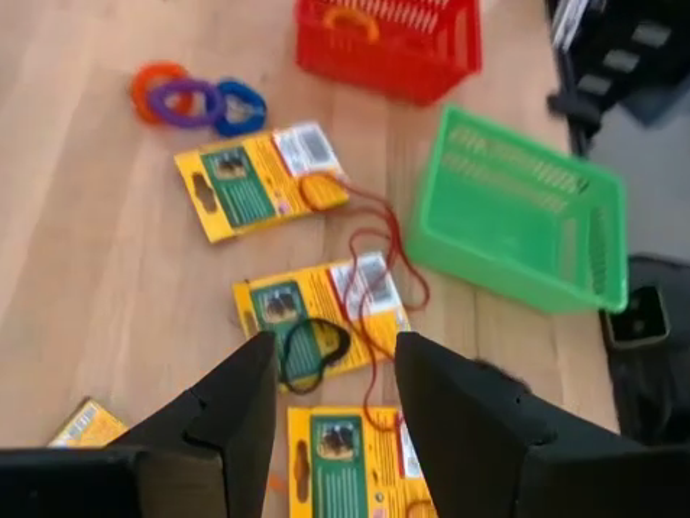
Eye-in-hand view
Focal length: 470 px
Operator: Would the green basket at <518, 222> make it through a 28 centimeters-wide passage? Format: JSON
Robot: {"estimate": true}
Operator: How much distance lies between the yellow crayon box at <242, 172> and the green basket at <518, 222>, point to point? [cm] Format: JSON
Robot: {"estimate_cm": 22.7}
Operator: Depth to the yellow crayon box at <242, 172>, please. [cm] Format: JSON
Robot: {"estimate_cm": 32.7}
